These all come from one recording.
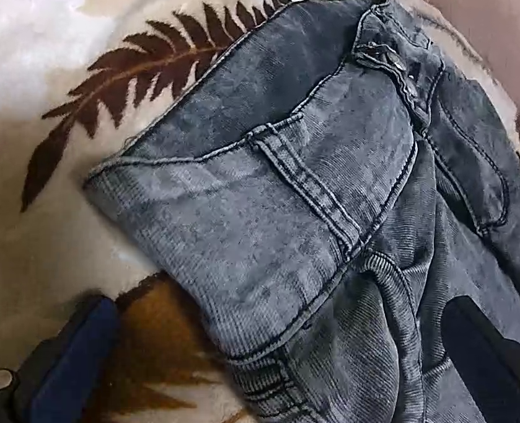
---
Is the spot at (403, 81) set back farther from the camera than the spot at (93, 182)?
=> Yes.
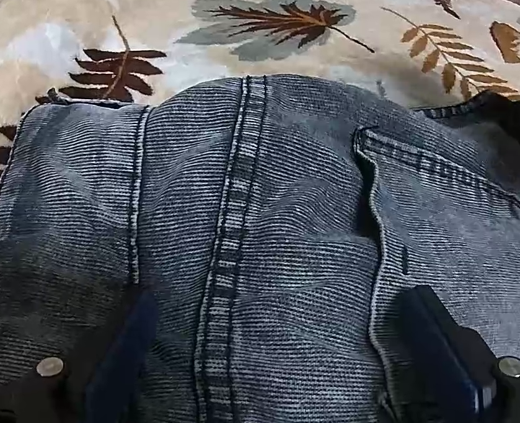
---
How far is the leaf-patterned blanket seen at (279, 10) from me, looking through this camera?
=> Approximately 28.5 centimetres.
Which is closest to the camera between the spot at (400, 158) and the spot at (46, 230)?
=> The spot at (46, 230).
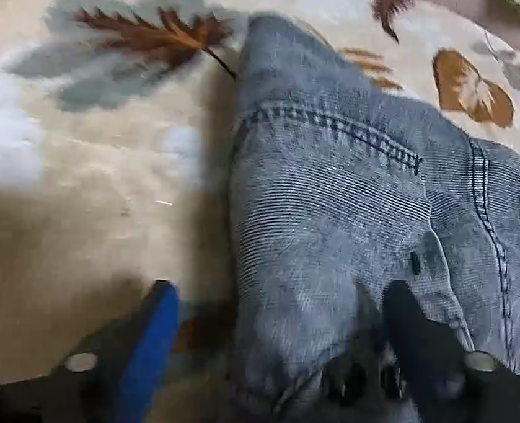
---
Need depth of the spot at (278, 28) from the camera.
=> Approximately 17.3 centimetres.
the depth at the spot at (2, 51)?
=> Approximately 16.6 centimetres.
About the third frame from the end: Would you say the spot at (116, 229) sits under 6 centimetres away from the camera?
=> No.
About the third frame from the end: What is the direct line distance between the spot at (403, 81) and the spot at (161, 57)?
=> Approximately 14.2 centimetres.
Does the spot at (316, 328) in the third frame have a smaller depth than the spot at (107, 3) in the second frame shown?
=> Yes.
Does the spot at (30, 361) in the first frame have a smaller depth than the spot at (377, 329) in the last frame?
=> Yes.
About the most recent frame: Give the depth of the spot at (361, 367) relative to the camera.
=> Approximately 10.0 centimetres.
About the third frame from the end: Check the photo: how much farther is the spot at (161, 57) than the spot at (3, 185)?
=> Approximately 3.4 centimetres.
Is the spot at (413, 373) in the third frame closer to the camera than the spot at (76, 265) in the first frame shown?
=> Yes.
